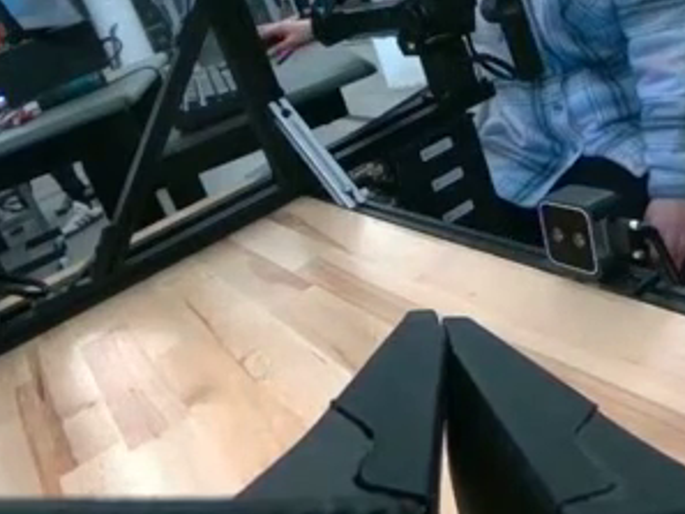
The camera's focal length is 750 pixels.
<question>Please give distance of the surface at (x=515, y=275) from the surface at (x=418, y=416).</question>
<answer>The direct distance between the surface at (x=515, y=275) and the surface at (x=418, y=416) works out to 44.6 cm.</answer>
<question>Depth of the surface at (x=213, y=114) from the viewer?</question>
<answer>From the viewpoint of this photo, the surface at (x=213, y=114) is 99.6 cm away.</answer>
<question>How far off is the surface at (x=118, y=245) from the surface at (x=213, y=114)?</question>
<answer>distance from the surface at (x=213, y=114) to the surface at (x=118, y=245) is roughly 28.7 cm</answer>
<question>Which one's nearer, the surface at (x=418, y=416) or the surface at (x=118, y=245)?</question>
<answer>Between the surface at (x=418, y=416) and the surface at (x=118, y=245), the lens is nearest to the surface at (x=418, y=416).</answer>
<question>What's the range from the camera to the surface at (x=515, y=275)?</question>
<answer>The surface at (x=515, y=275) is at a depth of 50.7 cm.</answer>
<question>What's farther from the viewpoint: the surface at (x=257, y=314) or the surface at (x=220, y=473)?</question>
<answer>Ranking the surface at (x=257, y=314) and the surface at (x=220, y=473) by depth, the farther comes out as the surface at (x=257, y=314).</answer>
